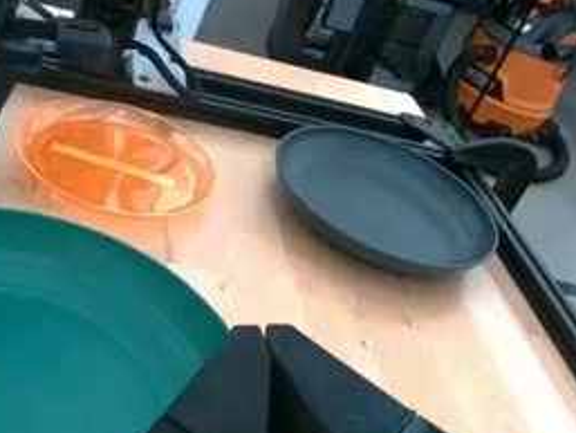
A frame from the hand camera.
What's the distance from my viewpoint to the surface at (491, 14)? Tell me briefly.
The depth of the surface at (491, 14) is 3109 millimeters.
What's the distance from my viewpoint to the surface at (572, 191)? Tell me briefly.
The depth of the surface at (572, 191) is 3036 millimeters.
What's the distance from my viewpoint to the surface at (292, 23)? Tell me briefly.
The depth of the surface at (292, 23) is 2982 millimeters.
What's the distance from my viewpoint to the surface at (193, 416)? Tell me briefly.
The depth of the surface at (193, 416) is 73 millimeters.
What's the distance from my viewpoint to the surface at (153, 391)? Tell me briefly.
The depth of the surface at (153, 391) is 363 millimeters.
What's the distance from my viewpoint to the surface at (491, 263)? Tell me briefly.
The depth of the surface at (491, 263) is 631 millimeters.
